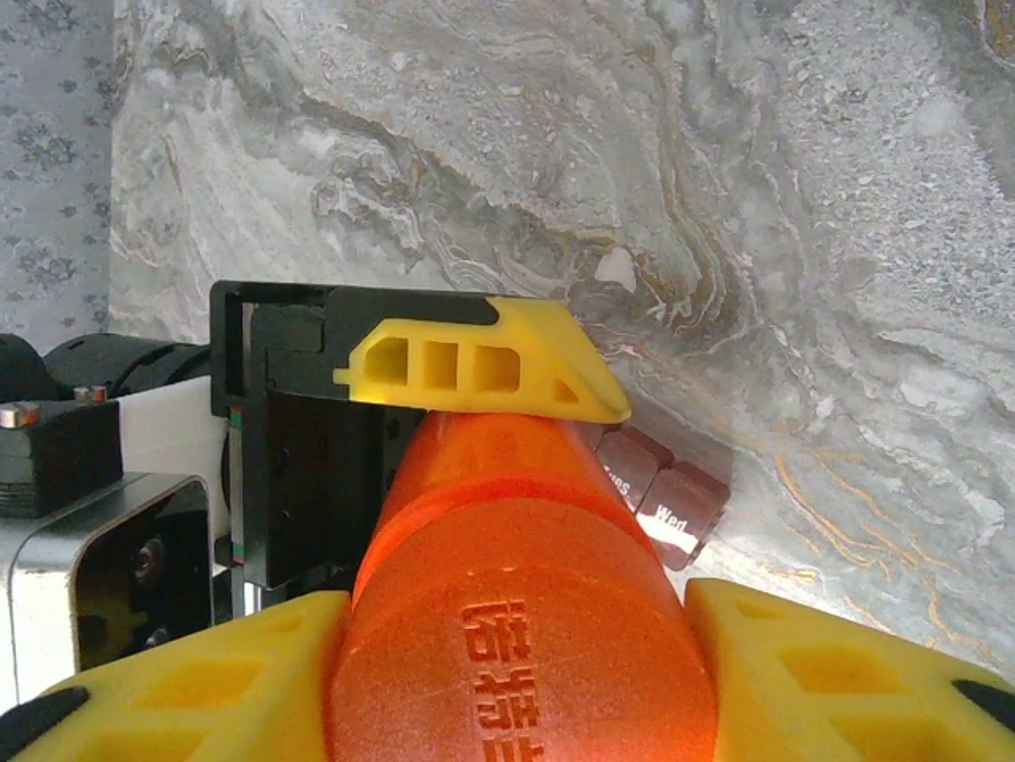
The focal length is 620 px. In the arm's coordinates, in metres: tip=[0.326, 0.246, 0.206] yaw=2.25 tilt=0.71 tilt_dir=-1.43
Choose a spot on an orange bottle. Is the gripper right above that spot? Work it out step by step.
Orange bottle: at (519, 634)
Spot straight below the gripper: (516, 616)
Offset right in the image ≈ 0.013 m
Offset up in the image ≈ 0.009 m (as if seen from straight overhead; perspective puts the point's pixel below the landing spot)
Image right, in the arm's axes = (cos(yaw), sin(yaw)) = (cos(2.25), sin(2.25)) = (-0.628, 0.778)
Image up, in the arm's axes = (-sin(yaw), cos(yaw)) = (-0.778, -0.628)
Move = offset right × image right + offset up × image up = 0.013 × (-0.628, 0.778) + 0.009 × (-0.778, -0.628) = (-0.015, 0.004) m
Target = tip + move = (0.326, 0.246) + (-0.015, 0.004) = (0.311, 0.250) m
Distance to move = √((-0.015)² + 0.004²) = 0.016 m
Lined up (within 0.02 m)? 0.016 < 0.02, so yes
